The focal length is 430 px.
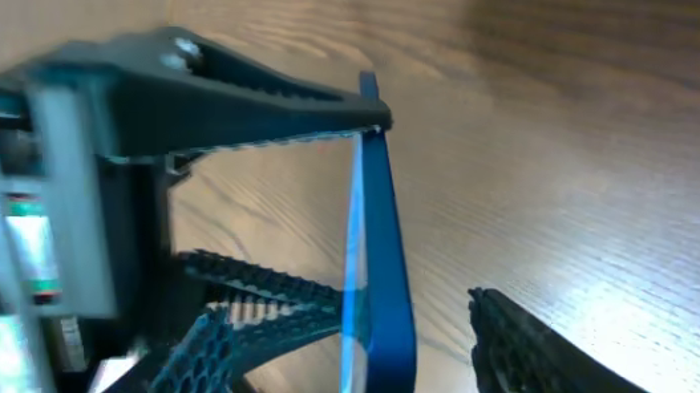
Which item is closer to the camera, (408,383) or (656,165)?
(408,383)

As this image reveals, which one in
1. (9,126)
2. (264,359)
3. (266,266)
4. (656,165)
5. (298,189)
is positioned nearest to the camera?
(9,126)

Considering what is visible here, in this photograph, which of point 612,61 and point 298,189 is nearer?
point 612,61

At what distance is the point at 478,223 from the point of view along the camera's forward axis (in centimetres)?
29.0

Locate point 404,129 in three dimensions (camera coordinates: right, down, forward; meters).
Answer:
(0.042, -0.052, 0.336)

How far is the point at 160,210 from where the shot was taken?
147mm

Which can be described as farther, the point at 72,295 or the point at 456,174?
the point at 456,174

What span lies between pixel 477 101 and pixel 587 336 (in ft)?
0.509

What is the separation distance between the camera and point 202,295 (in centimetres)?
16.6

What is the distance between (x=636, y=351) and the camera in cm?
22.6

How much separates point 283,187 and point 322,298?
0.960ft

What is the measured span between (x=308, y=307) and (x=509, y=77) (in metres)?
0.196

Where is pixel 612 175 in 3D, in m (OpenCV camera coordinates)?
(0.140, -0.011, 0.233)

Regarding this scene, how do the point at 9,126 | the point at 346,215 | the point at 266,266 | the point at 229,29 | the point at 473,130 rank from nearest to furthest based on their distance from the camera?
1. the point at 9,126
2. the point at 473,130
3. the point at 346,215
4. the point at 266,266
5. the point at 229,29

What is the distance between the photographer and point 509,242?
275 millimetres

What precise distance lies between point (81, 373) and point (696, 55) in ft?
0.930

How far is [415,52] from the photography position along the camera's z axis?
1.077 feet

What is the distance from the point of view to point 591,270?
0.791 feet

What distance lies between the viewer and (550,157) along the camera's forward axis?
0.841 ft

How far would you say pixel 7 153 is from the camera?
0.090 metres

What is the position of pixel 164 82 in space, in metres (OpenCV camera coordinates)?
(-0.042, -0.026, 0.096)

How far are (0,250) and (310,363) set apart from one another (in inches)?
14.20

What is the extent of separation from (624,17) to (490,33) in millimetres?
77
